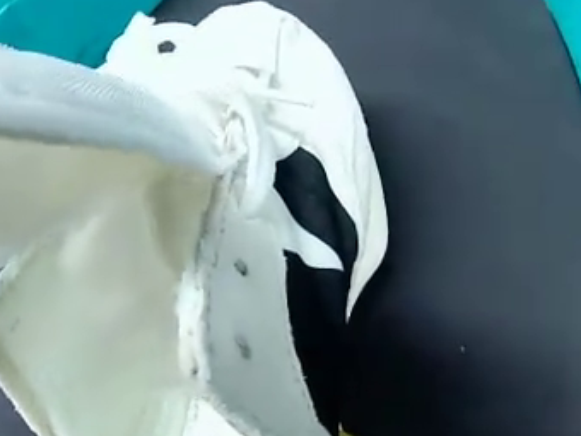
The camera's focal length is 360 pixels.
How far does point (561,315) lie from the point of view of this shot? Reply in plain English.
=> Looks like 0.151 m.
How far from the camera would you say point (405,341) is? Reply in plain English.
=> Depth: 0.165 m.
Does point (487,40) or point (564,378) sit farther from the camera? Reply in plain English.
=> Point (487,40) is further away.
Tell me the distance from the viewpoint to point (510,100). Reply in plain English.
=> It's about 0.213 m away.
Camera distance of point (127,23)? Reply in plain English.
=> Somewhere near 0.308 m.
